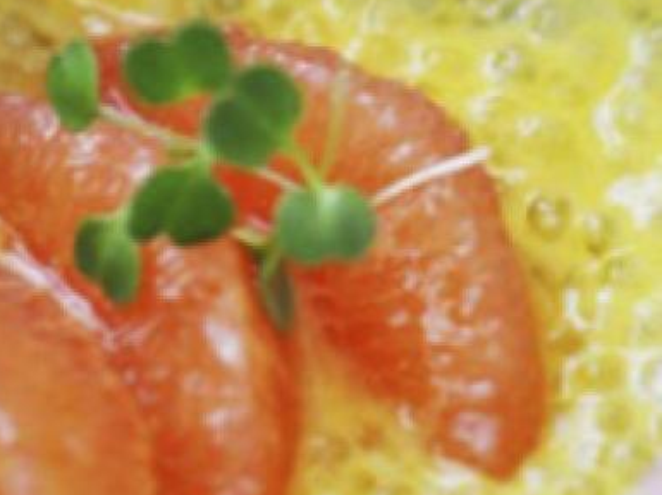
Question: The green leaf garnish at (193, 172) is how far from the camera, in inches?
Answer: 15.0

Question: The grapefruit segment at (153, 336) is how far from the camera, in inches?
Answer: 15.3

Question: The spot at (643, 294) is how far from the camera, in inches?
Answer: 15.8

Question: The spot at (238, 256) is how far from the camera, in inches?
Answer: 15.3

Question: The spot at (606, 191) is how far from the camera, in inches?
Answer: 16.1

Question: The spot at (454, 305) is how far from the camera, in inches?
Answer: 15.3

